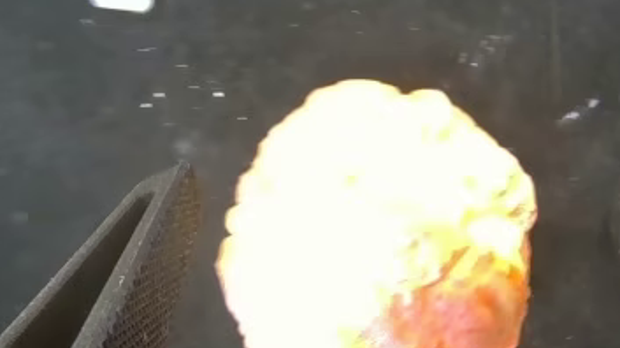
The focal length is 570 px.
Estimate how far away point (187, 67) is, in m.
0.154
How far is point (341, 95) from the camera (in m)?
0.126
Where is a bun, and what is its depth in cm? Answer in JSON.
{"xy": [380, 246], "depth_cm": 11.1}
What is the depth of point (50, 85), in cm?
16.1
